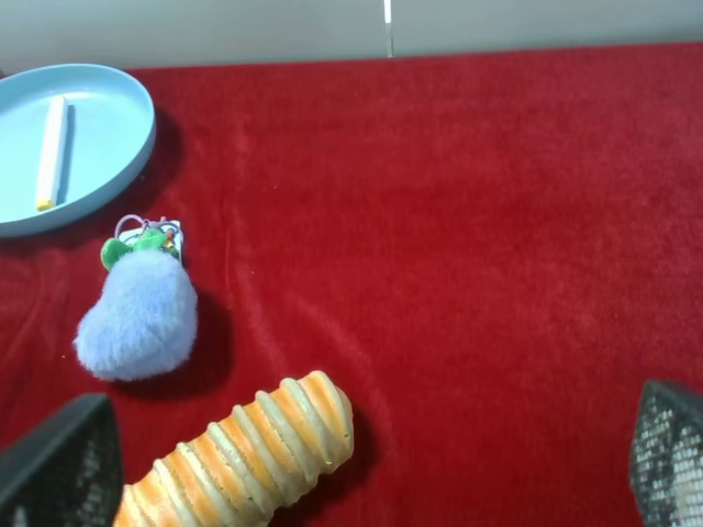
Q: So how far away from us is the surface at <657, 79> in this picture, in mm?
A: 605 millimeters
Q: Can you estimate how far the surface at <95, 248> is from the plate @ <109, 120>, in mm?
A: 157 millimeters
Q: Need depth of the surface at <98, 46> from the camera. (Unit: mm)
A: 685 millimeters
